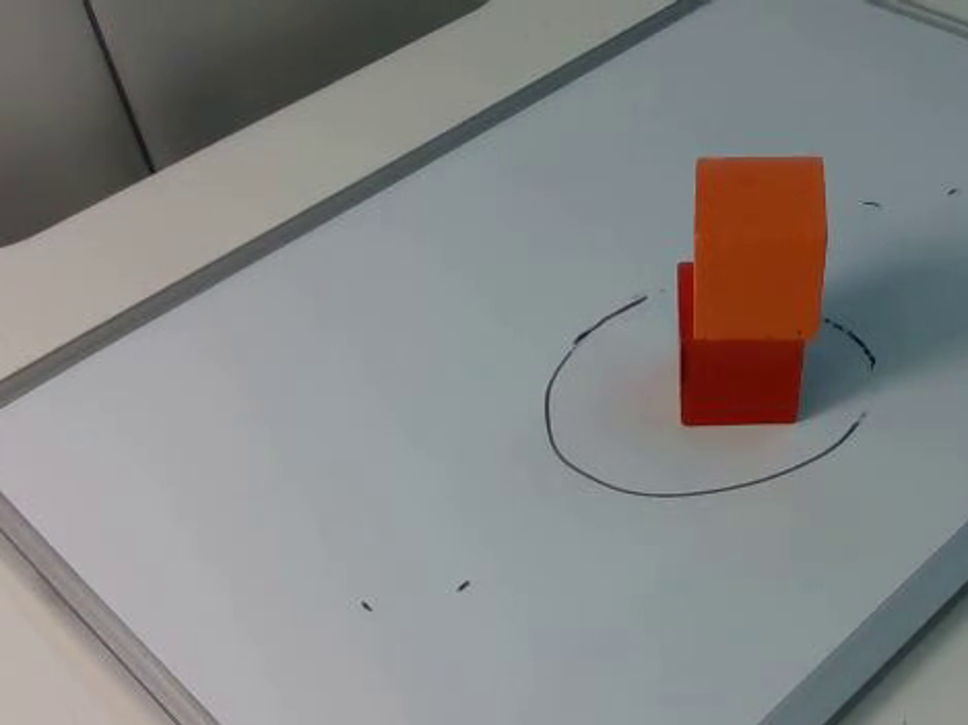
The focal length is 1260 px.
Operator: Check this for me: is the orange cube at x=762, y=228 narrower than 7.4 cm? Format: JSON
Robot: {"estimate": true}
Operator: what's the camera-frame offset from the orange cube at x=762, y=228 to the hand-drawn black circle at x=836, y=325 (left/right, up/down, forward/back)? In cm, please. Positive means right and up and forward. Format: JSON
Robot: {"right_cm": 4.5, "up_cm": -1.8, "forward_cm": 11.2}
